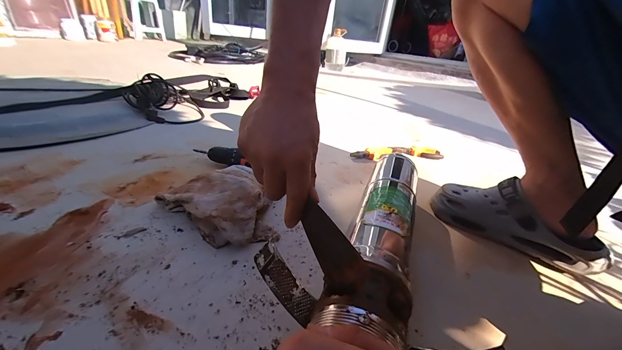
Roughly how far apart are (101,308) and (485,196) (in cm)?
59.0

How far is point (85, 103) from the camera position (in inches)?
31.33

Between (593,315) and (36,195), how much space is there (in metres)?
0.87

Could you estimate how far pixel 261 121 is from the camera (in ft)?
0.85

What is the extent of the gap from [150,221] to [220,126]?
18.43 inches

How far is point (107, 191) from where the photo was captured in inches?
19.21

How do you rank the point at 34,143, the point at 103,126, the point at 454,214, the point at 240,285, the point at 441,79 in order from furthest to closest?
the point at 441,79
the point at 103,126
the point at 34,143
the point at 454,214
the point at 240,285

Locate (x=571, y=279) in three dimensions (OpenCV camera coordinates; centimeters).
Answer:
(40.3, 16.3, 41.3)

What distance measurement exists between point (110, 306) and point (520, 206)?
1.953 feet

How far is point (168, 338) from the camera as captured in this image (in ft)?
0.92

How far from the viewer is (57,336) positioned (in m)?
0.27

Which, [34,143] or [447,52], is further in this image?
[447,52]

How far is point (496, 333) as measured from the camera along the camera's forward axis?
0.32 meters

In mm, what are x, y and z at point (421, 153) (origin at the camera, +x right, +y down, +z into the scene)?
(325, -64, 787)

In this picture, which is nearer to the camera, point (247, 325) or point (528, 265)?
point (247, 325)

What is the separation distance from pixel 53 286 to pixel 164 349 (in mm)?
167

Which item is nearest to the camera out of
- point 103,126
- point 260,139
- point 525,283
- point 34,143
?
point 260,139

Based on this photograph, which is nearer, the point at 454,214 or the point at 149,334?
the point at 149,334

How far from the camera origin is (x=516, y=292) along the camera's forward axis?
0.39 meters

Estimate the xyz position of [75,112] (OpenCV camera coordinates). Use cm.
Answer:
(-65.1, -17.2, 73.6)

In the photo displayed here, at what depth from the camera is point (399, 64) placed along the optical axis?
7.529ft

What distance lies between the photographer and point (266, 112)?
26.2 cm

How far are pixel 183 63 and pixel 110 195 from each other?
1796 mm
